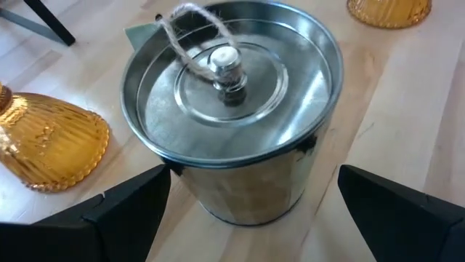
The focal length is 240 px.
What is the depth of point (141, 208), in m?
0.081
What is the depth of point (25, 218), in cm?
15.2
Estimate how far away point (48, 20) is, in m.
0.227
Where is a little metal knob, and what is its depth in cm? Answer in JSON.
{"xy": [225, 65], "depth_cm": 8.1}
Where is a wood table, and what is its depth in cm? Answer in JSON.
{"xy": [407, 131], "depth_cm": 15.9}
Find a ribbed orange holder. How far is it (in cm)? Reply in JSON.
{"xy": [47, 145], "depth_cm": 14.7}
